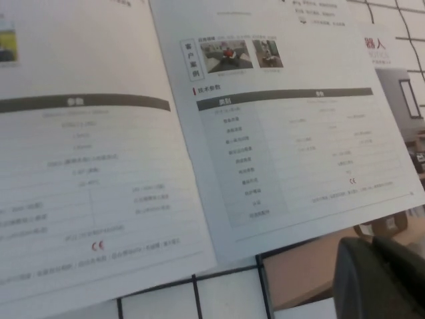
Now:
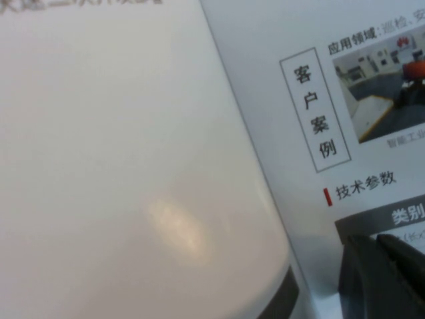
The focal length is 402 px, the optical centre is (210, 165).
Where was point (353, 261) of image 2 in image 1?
on the gripper
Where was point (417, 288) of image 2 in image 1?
on the gripper
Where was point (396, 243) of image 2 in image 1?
on the gripper
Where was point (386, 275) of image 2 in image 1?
on the gripper
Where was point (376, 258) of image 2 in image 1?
on the gripper
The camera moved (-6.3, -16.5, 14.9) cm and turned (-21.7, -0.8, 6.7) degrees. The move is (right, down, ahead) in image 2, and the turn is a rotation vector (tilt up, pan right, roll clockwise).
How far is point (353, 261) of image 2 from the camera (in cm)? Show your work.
Match in image 1: it moves with the camera, so can't triangulate
Depth by eye ~ 9.8 cm
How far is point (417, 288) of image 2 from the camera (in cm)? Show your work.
Match in image 1: it moves with the camera, so can't triangulate
Depth by eye ~ 8.8 cm
